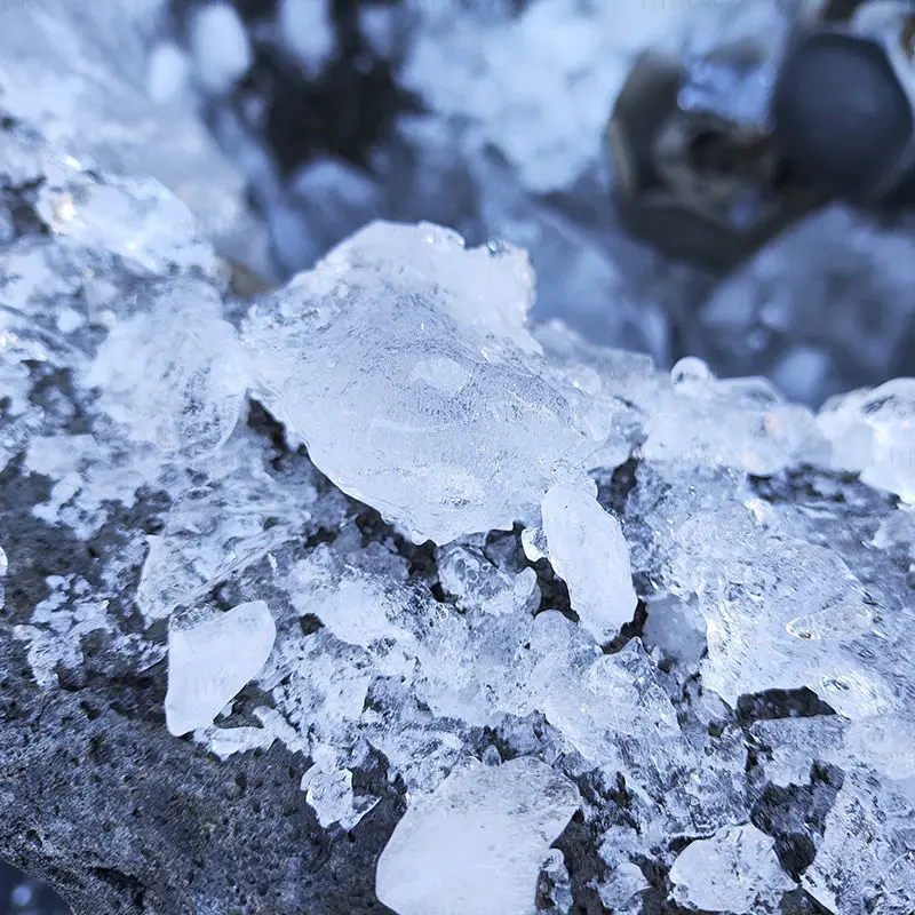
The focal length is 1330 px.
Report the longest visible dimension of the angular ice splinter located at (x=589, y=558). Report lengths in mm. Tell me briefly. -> Around 27 millimetres long.
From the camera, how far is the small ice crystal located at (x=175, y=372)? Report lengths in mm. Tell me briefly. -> It's 241 millimetres away.
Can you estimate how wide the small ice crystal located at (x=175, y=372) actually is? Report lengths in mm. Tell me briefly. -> Best guess: 29 millimetres.
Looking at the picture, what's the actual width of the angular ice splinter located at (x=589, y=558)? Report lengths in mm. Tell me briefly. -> 13 millimetres
